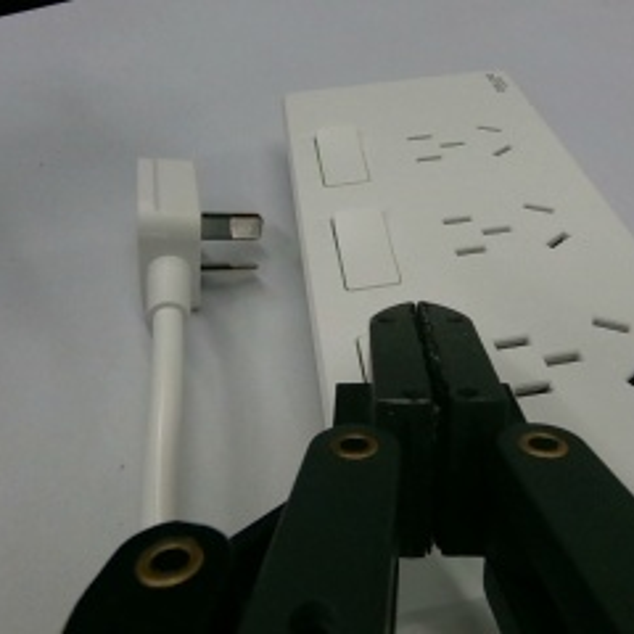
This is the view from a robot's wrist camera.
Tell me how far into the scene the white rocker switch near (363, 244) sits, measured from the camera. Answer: Close to 14.6 centimeters.
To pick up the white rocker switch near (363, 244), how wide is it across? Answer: Around 1.3 centimeters, I'd say.
